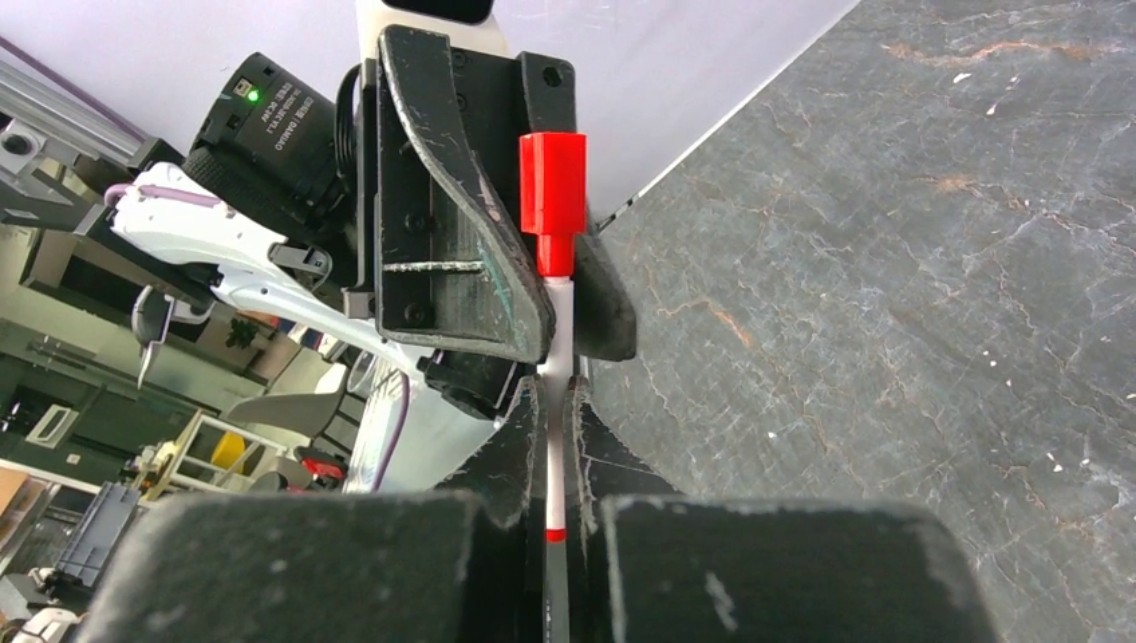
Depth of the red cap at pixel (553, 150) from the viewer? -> Roughly 13.3 cm
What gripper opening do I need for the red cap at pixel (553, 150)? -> Roughly 1.5 cm
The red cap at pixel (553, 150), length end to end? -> Roughly 3.3 cm
